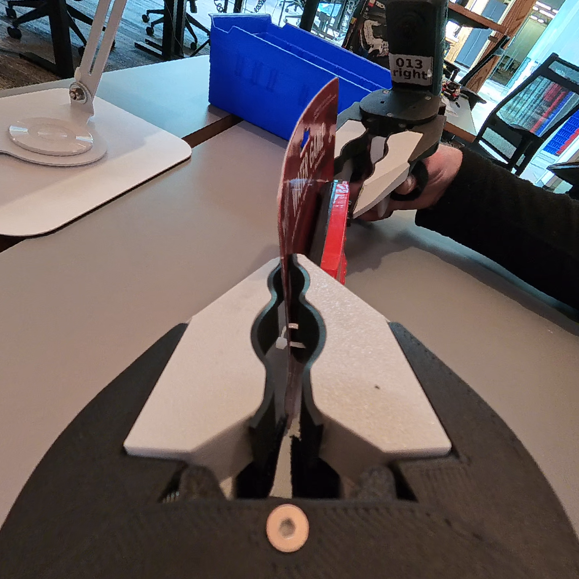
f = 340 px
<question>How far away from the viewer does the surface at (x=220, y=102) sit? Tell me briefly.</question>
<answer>Roughly 492 mm from the viewpoint.</answer>
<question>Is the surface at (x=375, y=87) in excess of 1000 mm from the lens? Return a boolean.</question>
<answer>False</answer>
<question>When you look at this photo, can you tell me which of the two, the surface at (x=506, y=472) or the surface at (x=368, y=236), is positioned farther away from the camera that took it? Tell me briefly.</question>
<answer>The surface at (x=368, y=236) is farther.</answer>
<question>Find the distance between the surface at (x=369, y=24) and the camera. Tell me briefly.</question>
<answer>Approximately 1620 mm.</answer>
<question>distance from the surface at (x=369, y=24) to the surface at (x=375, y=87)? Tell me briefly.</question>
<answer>Around 1400 mm.</answer>
